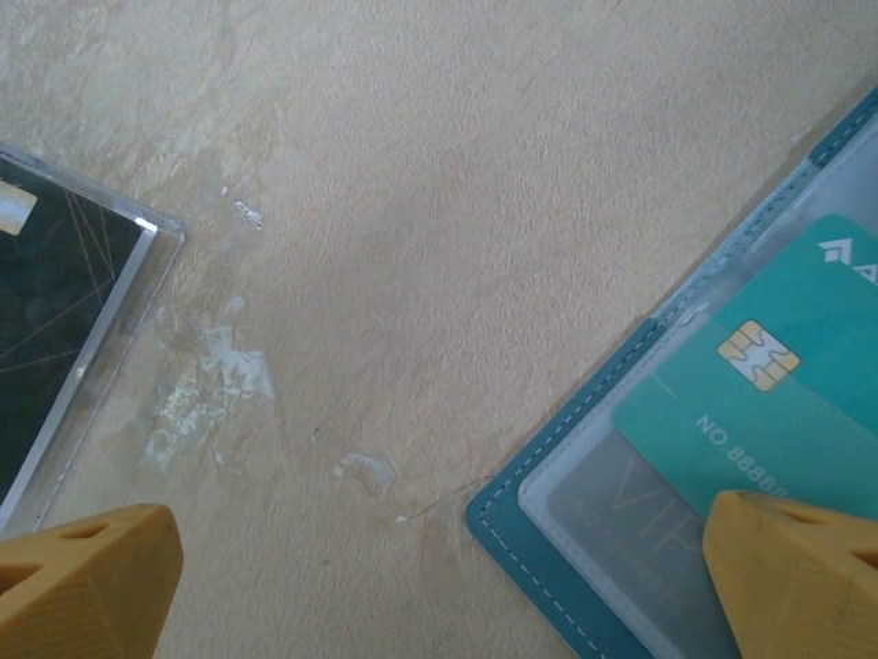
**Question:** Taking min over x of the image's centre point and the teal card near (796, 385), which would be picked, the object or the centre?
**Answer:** the centre

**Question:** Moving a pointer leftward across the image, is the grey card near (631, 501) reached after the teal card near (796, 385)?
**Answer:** yes

